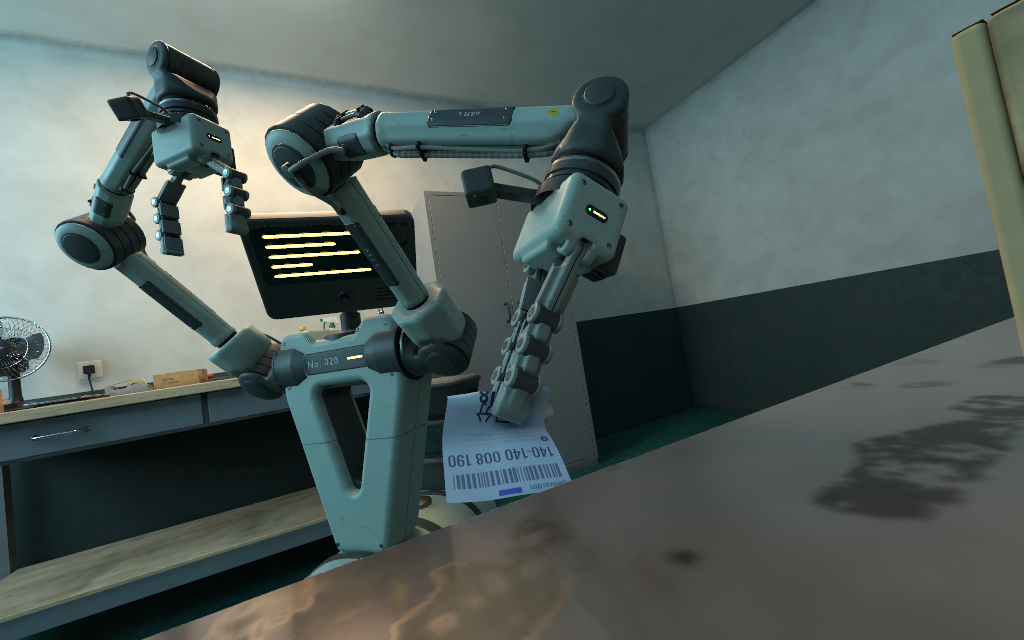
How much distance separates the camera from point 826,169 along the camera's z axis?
8.027 feet

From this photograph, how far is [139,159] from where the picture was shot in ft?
1.874

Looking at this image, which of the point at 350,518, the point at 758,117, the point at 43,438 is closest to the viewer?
the point at 350,518

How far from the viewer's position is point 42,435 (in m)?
1.311

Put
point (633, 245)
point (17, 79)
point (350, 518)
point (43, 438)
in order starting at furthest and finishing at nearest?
1. point (633, 245)
2. point (17, 79)
3. point (43, 438)
4. point (350, 518)

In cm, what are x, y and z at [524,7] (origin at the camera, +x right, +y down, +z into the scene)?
(7.0, -174.3, 211.8)

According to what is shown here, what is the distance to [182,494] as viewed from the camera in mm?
1901

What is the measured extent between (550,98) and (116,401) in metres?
3.103

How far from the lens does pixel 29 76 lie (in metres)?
1.840

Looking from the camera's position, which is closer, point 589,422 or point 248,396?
point 248,396

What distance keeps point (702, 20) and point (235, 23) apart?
269.8 centimetres

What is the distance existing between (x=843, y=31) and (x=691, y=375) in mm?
2596

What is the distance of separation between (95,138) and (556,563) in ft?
9.679

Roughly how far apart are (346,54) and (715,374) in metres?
3.590

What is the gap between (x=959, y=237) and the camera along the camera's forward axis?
197.8cm

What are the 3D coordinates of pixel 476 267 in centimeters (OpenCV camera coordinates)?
(-21.1, -31.1, 225.3)

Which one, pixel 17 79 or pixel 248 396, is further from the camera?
pixel 17 79

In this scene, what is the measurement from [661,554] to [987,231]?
297.0 centimetres

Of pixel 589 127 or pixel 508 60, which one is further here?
pixel 508 60

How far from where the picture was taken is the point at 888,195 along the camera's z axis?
220.1 centimetres

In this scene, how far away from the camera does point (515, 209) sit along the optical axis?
2418mm

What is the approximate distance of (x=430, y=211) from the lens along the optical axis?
2.173 m

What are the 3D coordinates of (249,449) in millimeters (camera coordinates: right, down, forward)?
(-1411, 696, 2041)
